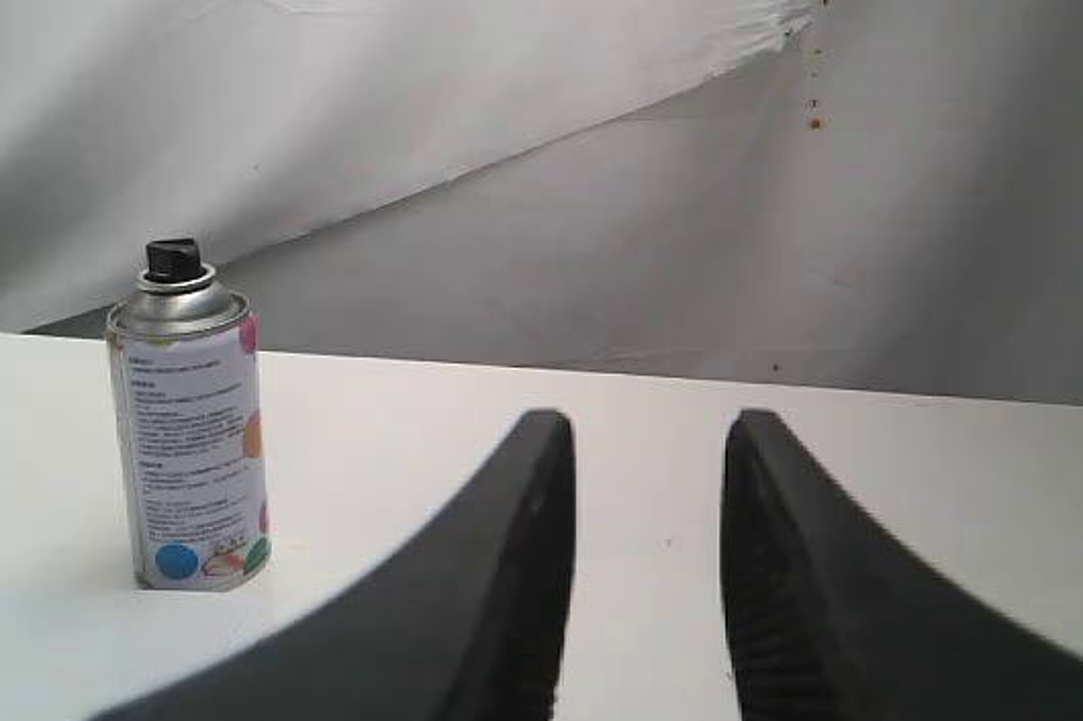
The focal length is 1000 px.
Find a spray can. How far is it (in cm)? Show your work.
Position in the image: (191, 427)
Edges: (175, 240), (197, 591)
Size in the image = √((197 − 175)² + (591 − 240)²) = 352 px
Physical size ≈ 16.3 cm
Depth = focal length × physical size / size in the image = 1000 × 16.3 / 352 = 46.3 cm
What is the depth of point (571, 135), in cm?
94.3
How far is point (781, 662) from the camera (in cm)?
8.5
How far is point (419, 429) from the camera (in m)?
0.627
